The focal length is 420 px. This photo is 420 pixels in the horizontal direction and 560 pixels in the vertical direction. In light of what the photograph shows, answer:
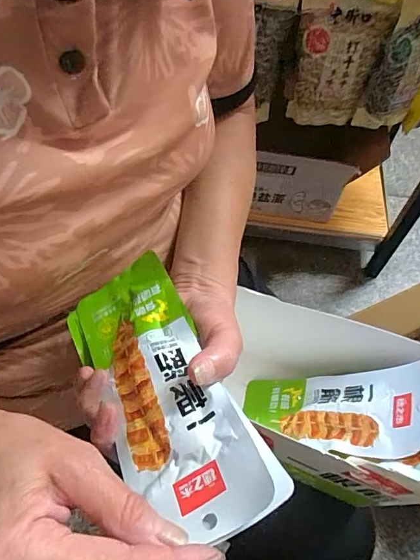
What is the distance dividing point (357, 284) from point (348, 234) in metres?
0.134

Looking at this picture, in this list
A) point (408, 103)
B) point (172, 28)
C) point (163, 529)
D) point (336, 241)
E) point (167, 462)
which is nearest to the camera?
point (163, 529)

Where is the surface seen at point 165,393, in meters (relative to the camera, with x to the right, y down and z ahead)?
(-0.026, 0.066, 0.248)

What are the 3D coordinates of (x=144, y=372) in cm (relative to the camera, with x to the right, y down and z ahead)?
(-3.9, 5.6, 25.7)

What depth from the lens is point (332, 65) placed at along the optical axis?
0.744 metres

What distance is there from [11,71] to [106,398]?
184 millimetres

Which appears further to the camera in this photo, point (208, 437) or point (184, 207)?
point (184, 207)

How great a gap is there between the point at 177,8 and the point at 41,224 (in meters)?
0.151

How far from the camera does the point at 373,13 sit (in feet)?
2.270

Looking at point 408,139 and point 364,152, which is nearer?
point 364,152

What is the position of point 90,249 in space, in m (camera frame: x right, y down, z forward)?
(-0.079, -0.020, 0.281)

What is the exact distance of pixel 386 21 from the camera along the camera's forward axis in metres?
0.692

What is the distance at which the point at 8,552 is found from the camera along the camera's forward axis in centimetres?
16.1

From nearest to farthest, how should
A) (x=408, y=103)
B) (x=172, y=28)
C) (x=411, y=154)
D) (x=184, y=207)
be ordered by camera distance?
1. (x=172, y=28)
2. (x=184, y=207)
3. (x=408, y=103)
4. (x=411, y=154)

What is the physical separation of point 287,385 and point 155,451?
21.9 cm

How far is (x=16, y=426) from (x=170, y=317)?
0.353ft

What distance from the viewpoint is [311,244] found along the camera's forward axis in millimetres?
1192

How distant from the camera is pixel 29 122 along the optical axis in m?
0.219

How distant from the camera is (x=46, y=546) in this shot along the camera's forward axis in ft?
0.545

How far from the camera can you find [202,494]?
0.216 metres

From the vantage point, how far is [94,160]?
245 millimetres

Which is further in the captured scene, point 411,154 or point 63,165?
point 411,154

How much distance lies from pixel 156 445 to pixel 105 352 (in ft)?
0.259
